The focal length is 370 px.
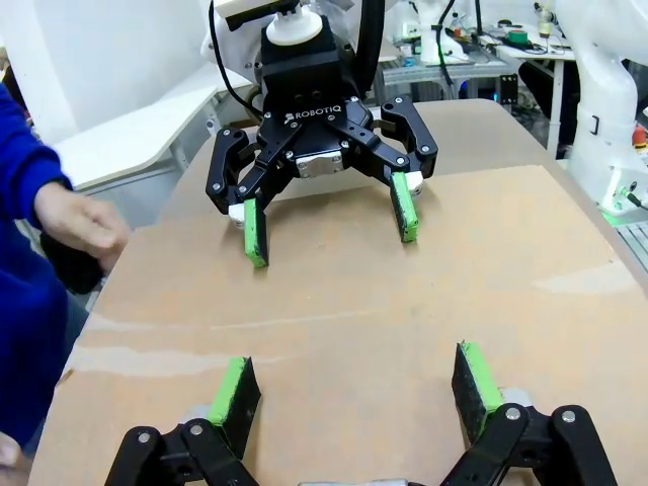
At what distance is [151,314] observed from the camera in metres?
0.195

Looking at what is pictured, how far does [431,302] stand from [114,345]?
0.572 ft

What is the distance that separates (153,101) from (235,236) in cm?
194.1

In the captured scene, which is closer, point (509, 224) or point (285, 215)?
point (509, 224)

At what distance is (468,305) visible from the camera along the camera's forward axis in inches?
6.40

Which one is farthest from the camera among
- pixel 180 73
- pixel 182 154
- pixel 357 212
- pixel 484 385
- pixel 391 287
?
pixel 180 73

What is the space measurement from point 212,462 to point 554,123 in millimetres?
2003

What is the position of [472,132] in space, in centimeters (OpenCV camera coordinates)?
(23.8, -18.7, 53.8)

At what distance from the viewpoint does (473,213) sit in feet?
0.738

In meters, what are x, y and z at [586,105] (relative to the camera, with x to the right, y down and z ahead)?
(0.444, -0.241, 0.475)

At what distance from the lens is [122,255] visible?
0.260m

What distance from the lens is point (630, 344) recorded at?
122mm

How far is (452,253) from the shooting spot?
0.201 meters

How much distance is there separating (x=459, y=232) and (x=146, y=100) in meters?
1.976

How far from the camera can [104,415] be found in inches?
5.64

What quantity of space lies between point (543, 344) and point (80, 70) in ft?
5.747

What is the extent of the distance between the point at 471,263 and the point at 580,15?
0.554 metres

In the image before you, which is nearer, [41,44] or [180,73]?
[41,44]

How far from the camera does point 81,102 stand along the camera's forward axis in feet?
4.032

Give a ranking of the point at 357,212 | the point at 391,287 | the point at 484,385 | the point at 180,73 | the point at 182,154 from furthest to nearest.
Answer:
1. the point at 180,73
2. the point at 182,154
3. the point at 357,212
4. the point at 391,287
5. the point at 484,385

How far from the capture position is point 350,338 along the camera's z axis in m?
0.165

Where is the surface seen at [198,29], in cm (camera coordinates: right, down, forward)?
(-93.1, -162.8, 229.4)

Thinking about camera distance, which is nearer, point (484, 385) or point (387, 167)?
point (484, 385)
